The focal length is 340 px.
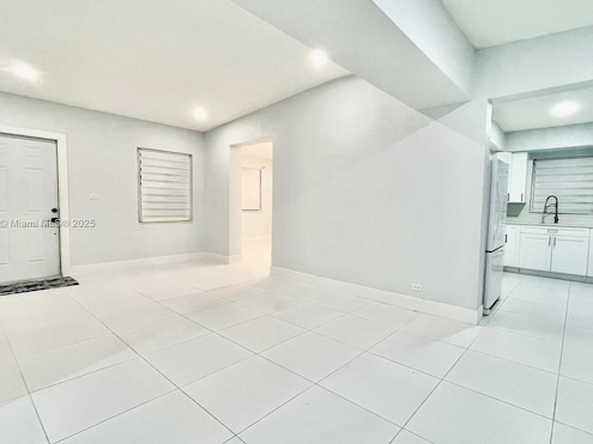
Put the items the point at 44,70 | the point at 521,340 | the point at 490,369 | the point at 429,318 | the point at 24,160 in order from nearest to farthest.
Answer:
the point at 490,369, the point at 521,340, the point at 429,318, the point at 44,70, the point at 24,160

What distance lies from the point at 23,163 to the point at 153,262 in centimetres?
234

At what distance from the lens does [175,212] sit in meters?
6.63

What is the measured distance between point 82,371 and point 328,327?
1951mm

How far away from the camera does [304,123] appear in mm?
4893

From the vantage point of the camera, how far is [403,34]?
2.11 meters

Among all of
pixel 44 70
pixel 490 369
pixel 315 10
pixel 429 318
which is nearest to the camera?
pixel 315 10

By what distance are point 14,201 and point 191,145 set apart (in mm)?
2797

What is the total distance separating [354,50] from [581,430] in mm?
2729

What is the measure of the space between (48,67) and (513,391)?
5370 mm

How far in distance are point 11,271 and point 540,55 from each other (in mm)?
6733

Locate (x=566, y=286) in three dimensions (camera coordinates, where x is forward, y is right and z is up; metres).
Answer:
(4.59, 3.91, -0.94)

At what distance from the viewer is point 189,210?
6850 millimetres

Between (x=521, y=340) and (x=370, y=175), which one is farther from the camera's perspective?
(x=370, y=175)

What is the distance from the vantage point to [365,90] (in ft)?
13.5

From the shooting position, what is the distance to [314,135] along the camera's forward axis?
4.76m

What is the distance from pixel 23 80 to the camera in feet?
14.5

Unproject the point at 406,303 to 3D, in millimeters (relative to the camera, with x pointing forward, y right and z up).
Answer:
(3737, 1257, -922)

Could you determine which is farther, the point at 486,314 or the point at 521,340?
the point at 486,314

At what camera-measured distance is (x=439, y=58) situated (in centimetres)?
252

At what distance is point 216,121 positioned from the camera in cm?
615

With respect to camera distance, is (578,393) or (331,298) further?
(331,298)

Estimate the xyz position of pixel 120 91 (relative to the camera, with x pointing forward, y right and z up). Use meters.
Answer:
(4.73, -2.30, 1.73)
